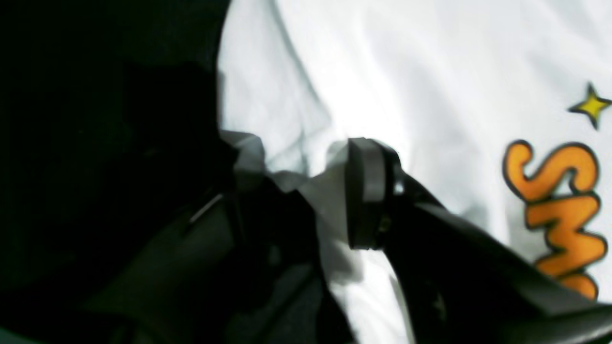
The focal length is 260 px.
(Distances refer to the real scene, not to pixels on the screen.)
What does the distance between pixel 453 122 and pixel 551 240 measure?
0.347 feet

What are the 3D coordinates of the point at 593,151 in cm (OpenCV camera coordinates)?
(18.4, -1.5, 16.6)

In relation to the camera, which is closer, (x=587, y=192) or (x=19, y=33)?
(x=19, y=33)

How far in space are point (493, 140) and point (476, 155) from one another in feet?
0.098

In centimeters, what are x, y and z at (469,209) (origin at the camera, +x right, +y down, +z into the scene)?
(8.3, 1.8, 13.5)

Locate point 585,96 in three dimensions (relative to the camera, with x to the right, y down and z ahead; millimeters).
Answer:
(179, -51, 166)

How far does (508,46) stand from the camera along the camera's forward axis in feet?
0.520

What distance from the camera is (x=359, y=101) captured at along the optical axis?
0.128 metres

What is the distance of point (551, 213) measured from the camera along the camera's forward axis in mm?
162

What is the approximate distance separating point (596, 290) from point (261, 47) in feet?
0.844

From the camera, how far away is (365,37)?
13.3cm

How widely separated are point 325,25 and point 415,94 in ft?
0.191

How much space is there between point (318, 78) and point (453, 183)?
0.290ft

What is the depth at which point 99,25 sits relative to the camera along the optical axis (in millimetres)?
127

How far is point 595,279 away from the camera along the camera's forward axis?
167 millimetres

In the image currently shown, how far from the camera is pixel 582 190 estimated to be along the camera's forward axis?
0.543 feet

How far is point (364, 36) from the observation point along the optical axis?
5.24 inches

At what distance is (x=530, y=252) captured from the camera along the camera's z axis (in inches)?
6.33

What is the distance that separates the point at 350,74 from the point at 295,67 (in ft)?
0.089
